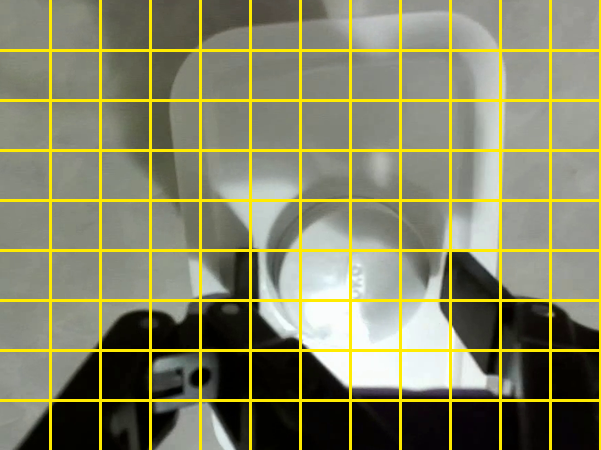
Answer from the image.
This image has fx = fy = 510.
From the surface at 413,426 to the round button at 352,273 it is 3 inches.
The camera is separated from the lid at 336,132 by 7 inches.
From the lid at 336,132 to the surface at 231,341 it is 3 inches.
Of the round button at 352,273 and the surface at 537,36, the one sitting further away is the surface at 537,36.
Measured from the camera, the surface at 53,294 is 13 inches away.
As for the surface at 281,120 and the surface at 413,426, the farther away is the surface at 281,120.
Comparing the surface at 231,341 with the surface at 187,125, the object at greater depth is the surface at 187,125.
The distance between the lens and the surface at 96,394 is 4 inches.
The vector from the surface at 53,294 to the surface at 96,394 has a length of 11 inches.
